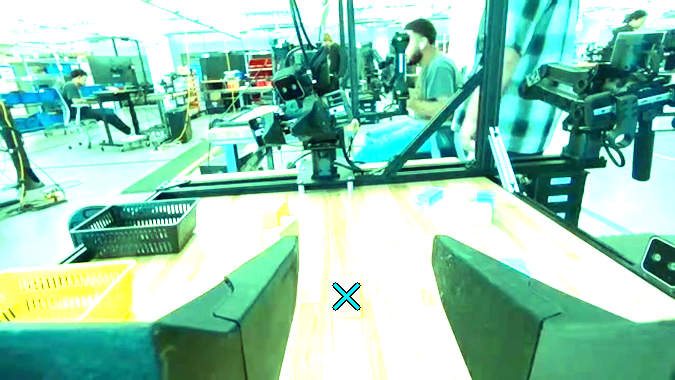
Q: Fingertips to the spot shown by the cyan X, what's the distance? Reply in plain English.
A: The spot shown by the cyan X lies roughly 26.2cm from the fingertips.
